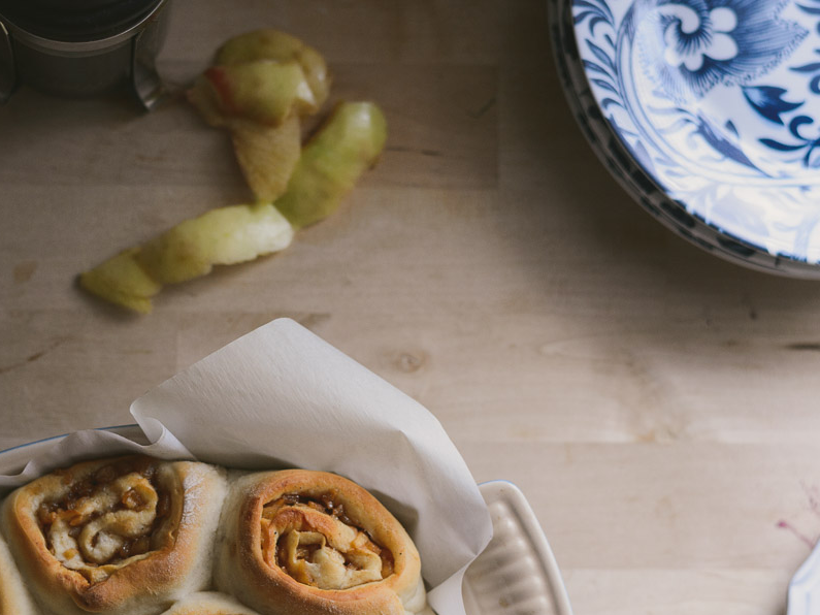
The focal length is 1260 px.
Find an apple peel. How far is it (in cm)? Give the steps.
Position in the image: (189, 253)
Opposite edges: (87, 290), (285, 218)
Apparent size = √((285 - 87)² + (290 - 218)²) = 211 px
Physical size ≈ 9.1 cm
Distance from the camera = focal length · physical size / apparent size = 1260 · 9.1 / 211 = 54.3 cm
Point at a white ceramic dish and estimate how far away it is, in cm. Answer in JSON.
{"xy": [492, 578], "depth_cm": 49.9}
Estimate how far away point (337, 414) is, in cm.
46.9
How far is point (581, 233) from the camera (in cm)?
57.2
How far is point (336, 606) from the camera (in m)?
0.443
